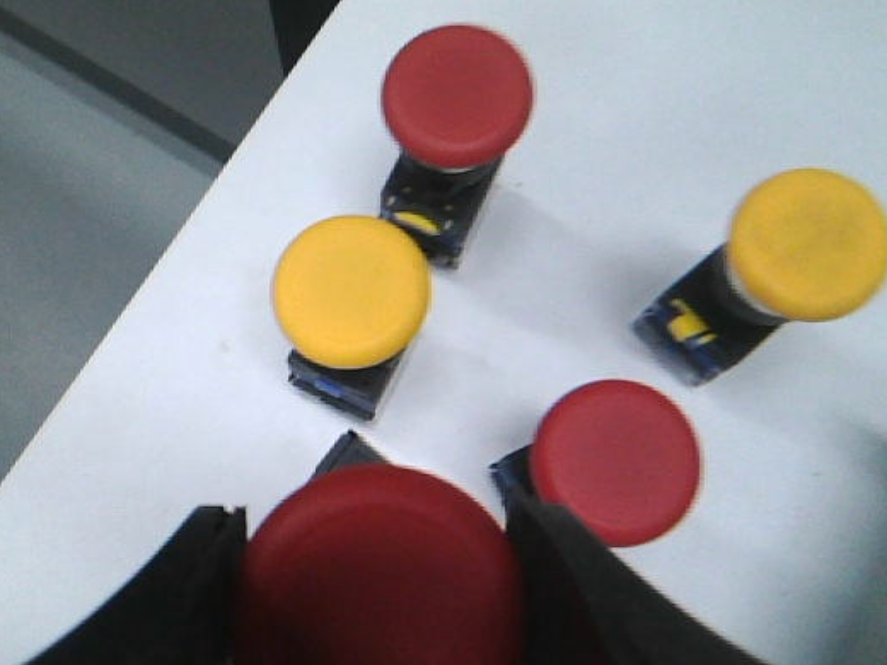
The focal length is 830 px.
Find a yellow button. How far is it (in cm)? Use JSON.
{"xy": [350, 280], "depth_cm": 19.9}
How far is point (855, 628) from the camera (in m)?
0.252
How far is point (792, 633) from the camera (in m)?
0.252
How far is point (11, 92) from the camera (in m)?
1.155
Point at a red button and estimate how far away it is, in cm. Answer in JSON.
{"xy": [377, 645], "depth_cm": 10.7}
